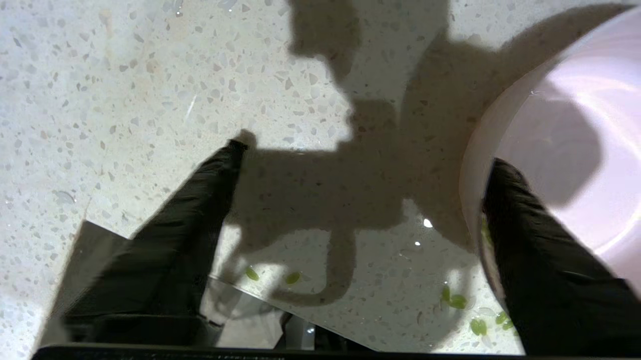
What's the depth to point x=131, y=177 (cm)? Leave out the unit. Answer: 17.4
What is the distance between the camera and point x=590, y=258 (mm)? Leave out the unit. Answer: 81
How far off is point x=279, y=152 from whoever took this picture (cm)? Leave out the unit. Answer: 16.9
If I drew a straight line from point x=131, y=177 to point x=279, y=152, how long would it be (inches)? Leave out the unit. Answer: 3.2
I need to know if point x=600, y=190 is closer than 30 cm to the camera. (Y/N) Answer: Y.
